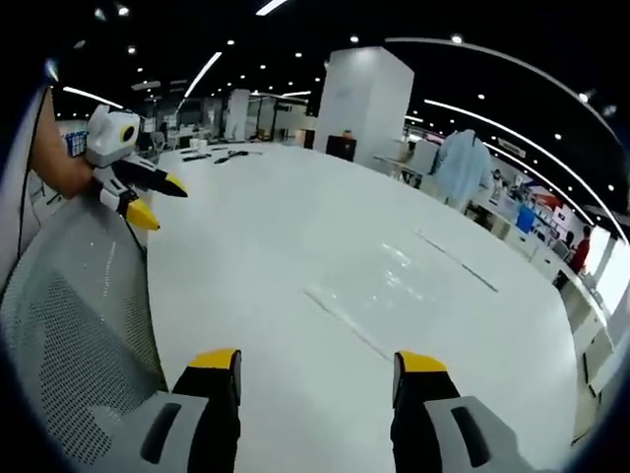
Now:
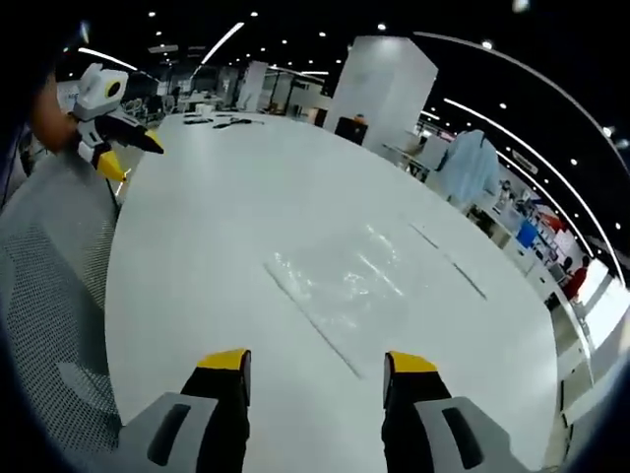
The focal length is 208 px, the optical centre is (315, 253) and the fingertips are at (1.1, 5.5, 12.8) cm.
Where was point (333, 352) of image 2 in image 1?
[378, 356]
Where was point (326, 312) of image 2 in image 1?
[365, 324]
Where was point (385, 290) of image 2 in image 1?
[408, 298]
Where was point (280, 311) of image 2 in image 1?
[328, 330]
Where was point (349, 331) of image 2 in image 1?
[387, 337]
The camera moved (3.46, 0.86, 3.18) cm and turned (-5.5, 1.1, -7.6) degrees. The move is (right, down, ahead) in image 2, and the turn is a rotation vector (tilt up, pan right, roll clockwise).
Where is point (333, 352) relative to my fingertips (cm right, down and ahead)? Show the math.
Same point in image 1: (378, 356)
Lens distortion: too large to triangulate
Depth by eye ≈ 18.0 cm
Right of the camera ≈ 1.7 cm
Down from the camera ≈ 9.3 cm
Offset = (right, down, depth) − fingertips = (1.7, 9.3, 18.0) − (1.1, 5.5, 12.8) = (0.6, 3.8, 5.2) cm
Between the fingers? no
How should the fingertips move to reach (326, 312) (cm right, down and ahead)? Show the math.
Same point in image 1: (365, 324)
Lens distortion: too large to triangulate
Depth by eye ≈ 21.2 cm
Right of the camera ≈ 1.1 cm
Down from the camera ≈ 6.3 cm
Offset = (right, down, depth) − fingertips = (1.1, 6.3, 21.2) − (1.1, 5.5, 12.8) = (0.0, 0.8, 8.4) cm
Between the fingers? no
